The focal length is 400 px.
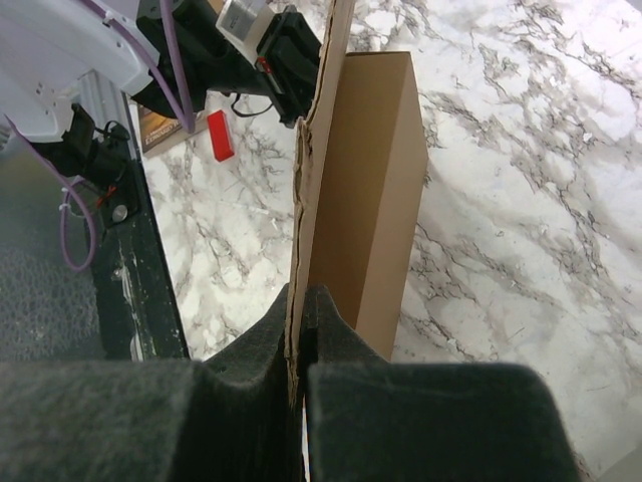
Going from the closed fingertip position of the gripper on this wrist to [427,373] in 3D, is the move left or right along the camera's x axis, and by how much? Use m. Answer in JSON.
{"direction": "right", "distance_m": 0.016}

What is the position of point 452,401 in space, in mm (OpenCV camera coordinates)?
(11, 13, 32)

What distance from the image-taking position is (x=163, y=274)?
0.580m

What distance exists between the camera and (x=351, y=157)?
0.214 metres

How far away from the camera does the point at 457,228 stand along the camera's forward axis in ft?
1.521

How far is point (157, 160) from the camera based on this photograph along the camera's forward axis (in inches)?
26.03

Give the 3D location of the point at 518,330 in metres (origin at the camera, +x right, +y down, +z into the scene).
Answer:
(0.204, 0.092, 0.409)

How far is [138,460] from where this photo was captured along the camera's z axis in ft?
0.096

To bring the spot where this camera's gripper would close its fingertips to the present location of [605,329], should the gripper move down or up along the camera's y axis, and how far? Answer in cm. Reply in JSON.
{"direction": "down", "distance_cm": 6.7}

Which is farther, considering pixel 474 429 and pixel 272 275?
pixel 272 275

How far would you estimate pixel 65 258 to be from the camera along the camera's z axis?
25.71 inches

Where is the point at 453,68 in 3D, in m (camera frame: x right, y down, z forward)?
(0.178, -0.236, 0.534)

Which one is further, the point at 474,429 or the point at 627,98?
the point at 627,98

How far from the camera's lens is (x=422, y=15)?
0.580 metres

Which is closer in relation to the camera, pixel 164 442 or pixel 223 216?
pixel 164 442

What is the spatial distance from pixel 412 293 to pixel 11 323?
65.3 centimetres

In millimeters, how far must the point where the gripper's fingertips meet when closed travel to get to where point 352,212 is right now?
77

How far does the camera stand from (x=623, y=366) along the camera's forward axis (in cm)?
37.1

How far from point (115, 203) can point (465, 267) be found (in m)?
0.553

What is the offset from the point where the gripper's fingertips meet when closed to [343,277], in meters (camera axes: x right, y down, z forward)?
(0.018, 0.000, 0.063)

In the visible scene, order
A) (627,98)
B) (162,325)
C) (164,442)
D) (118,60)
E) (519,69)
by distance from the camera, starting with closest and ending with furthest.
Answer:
(164,442) → (118,60) → (627,98) → (519,69) → (162,325)

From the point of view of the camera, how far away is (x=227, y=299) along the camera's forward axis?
53.3 centimetres

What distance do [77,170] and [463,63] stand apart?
582 millimetres

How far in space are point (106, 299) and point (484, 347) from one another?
53.2 cm

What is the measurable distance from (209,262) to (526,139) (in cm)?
44.3

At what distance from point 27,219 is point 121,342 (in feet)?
1.159

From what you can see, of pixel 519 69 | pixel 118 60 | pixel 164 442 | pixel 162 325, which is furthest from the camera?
pixel 162 325
